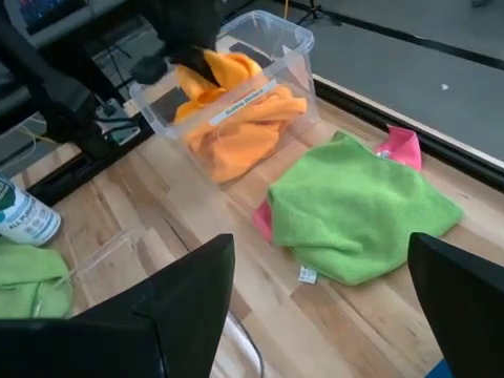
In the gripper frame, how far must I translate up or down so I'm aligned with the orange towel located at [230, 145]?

Down 6.1 cm

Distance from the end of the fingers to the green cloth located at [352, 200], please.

Approx. 32.0 cm

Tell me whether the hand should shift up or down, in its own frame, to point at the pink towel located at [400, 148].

Down

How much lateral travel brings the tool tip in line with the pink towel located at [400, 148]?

Right 14.0 cm

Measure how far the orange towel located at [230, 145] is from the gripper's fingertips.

Approx. 42.0 cm

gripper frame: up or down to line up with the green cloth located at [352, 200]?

Down

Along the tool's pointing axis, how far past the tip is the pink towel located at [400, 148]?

Approx. 37.3 cm

